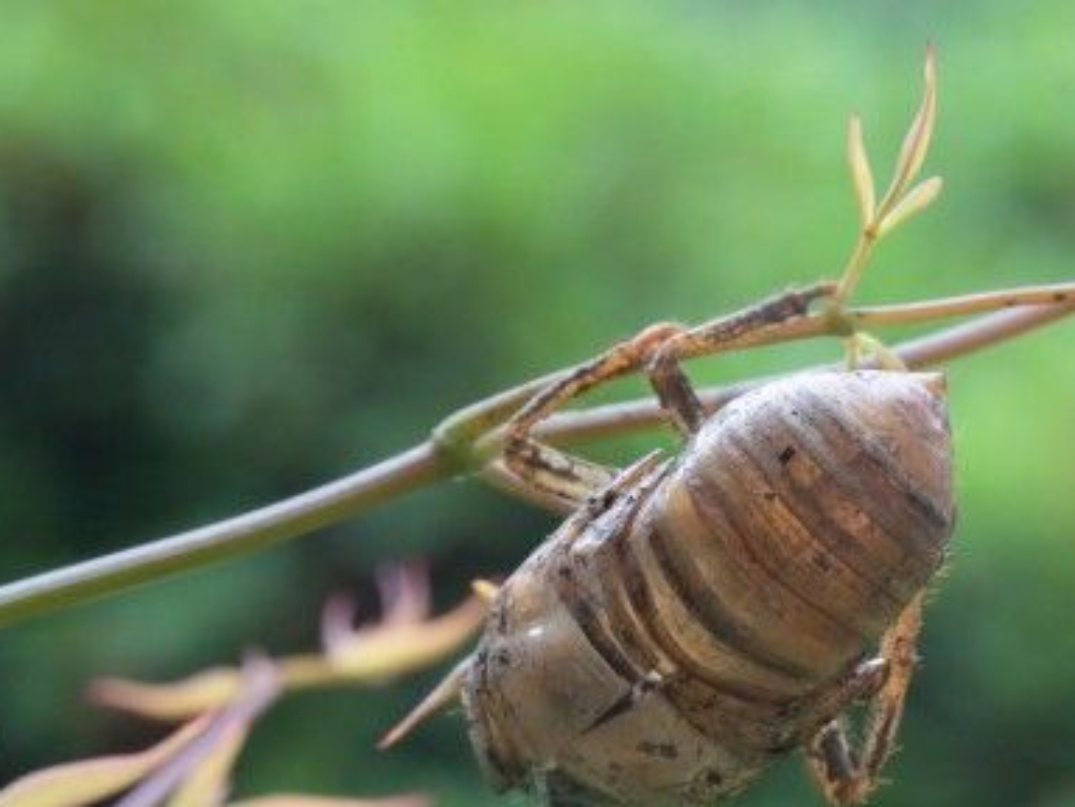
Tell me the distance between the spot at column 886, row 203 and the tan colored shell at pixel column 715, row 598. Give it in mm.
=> 28
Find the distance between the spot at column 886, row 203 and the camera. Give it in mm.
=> 152
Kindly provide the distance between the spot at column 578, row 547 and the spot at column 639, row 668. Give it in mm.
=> 7
